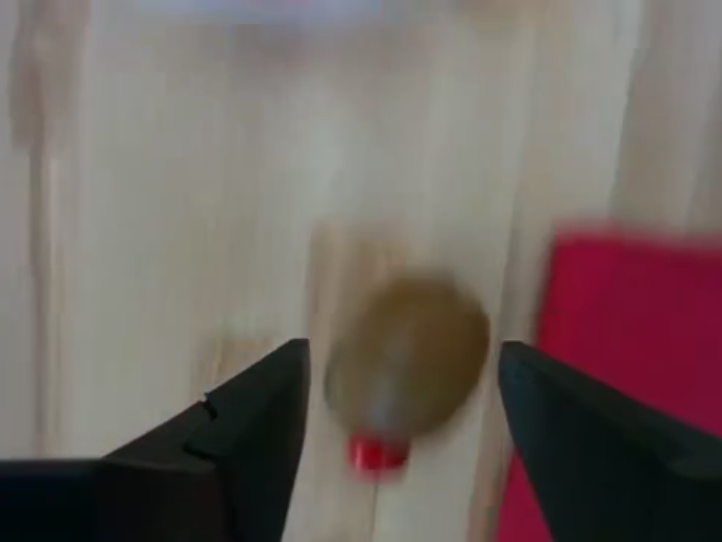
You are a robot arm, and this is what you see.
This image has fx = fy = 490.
What's the length of the vector from the point at (498, 113) to the point at (482, 356) in mm? A rough figure will do. Don't use digits.
One hundred millimetres.
Camera distance of the point at (482, 356) in mm? A rough figure will do. Don't use digits.
One hundred eighty-two millimetres.
Report the depth value at the point at (110, 333). [mm] A rough figure will do. Don't use digits.
One hundred eighty-eight millimetres.
How far away does the point at (50, 481) sit from the point where this was shot in mm? A rough figure will do. Don't use digits.
Thirty-four millimetres.
Estimate the camera's range to the point at (557, 319). [mm] A rough figure will do. Don't use digits.
Two hundred ten millimetres.
Say the depth of the point at (498, 113). [mm] A rough figure will do. Don't use digits.
Two hundred three millimetres.
